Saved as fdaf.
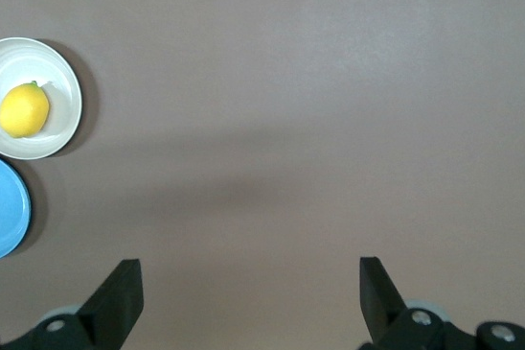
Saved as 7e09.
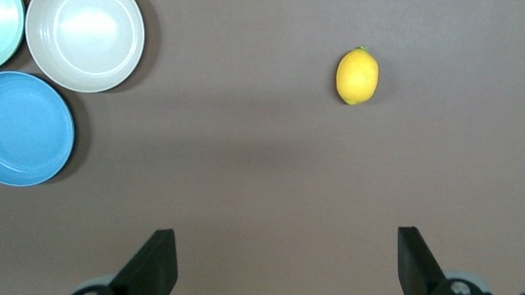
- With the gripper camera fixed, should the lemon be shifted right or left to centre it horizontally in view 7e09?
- left
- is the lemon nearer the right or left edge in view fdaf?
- left
